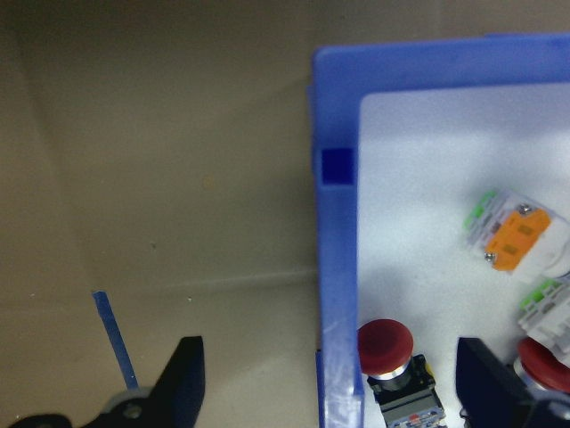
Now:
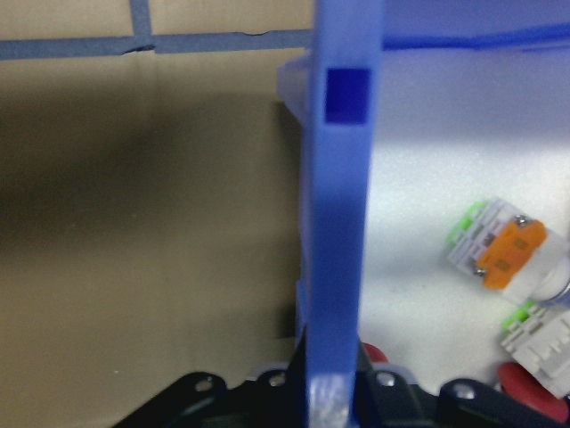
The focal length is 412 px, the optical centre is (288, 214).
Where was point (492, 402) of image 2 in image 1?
on the gripper
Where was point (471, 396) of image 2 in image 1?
on the gripper
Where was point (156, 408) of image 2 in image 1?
on the gripper
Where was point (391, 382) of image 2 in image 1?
on the gripper
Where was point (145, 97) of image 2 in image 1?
out of view
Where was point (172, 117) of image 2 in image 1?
out of view
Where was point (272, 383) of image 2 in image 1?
on the gripper
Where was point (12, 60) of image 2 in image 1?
out of view
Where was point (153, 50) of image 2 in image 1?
out of view
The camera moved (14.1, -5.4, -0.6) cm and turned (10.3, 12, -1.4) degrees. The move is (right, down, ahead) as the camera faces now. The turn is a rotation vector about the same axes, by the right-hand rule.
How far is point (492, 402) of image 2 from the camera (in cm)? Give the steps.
Same point in image 1: it moves with the camera, so can't triangulate
Depth by eye ≈ 10.1 cm
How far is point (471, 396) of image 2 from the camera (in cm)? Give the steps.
Same point in image 1: it moves with the camera, so can't triangulate
Depth by eye ≈ 10.3 cm
